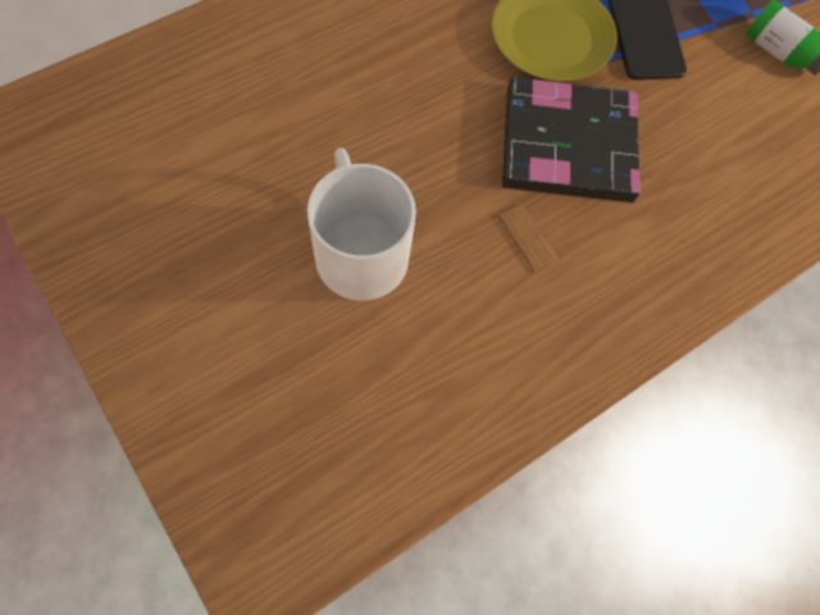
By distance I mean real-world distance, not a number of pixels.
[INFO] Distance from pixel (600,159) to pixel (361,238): 271 millimeters
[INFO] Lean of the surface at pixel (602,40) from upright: 66°
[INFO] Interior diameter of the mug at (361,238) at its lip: 90 millimeters
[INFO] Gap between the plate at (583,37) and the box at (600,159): 5 millimeters
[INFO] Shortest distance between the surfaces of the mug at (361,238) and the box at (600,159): 124 millimeters
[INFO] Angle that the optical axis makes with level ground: 69°
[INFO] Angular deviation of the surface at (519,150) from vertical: 90°
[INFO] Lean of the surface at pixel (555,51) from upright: 90°
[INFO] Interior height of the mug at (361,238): 95 millimeters
